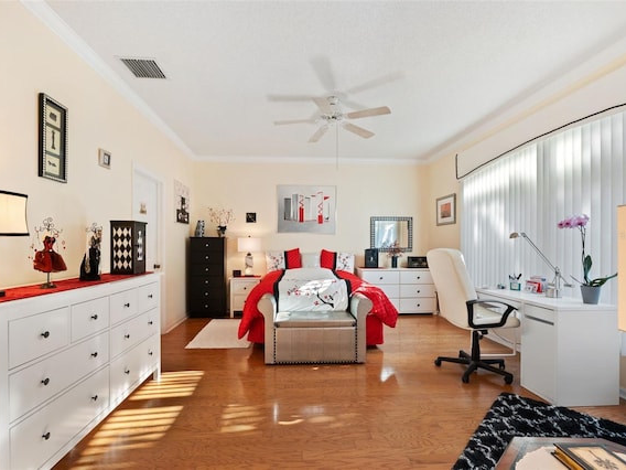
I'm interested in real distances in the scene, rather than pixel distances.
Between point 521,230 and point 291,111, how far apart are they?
114 inches

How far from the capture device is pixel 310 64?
8.91ft

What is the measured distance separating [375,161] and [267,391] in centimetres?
450

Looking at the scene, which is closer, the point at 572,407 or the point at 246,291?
the point at 572,407

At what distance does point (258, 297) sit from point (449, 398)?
79.3 inches

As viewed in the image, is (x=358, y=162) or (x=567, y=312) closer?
(x=567, y=312)

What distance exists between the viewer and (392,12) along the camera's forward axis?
213cm

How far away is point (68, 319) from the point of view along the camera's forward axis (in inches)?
68.1

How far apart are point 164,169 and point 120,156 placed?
119cm

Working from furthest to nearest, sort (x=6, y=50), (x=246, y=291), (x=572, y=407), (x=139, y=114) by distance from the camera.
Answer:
(x=246, y=291) → (x=139, y=114) → (x=572, y=407) → (x=6, y=50)

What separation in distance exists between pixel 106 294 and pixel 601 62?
13.3 ft

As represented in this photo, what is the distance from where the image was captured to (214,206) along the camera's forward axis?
5749mm

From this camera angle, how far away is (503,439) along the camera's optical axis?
204 centimetres

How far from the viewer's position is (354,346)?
3289 millimetres

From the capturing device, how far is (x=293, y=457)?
1.84m

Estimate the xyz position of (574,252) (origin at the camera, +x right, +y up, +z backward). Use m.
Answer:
(2.37, -0.15, -3.02)

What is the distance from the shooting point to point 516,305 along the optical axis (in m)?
2.92

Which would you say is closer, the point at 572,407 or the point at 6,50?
the point at 6,50

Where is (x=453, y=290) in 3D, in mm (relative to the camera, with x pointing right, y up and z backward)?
(1269, -504, -2990)

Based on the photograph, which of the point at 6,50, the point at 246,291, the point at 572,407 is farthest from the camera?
the point at 246,291

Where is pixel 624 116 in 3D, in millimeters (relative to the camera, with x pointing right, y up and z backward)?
(2364, 901, -2539)

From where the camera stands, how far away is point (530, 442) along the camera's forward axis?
1.13 metres

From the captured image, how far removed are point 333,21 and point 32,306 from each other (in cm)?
238
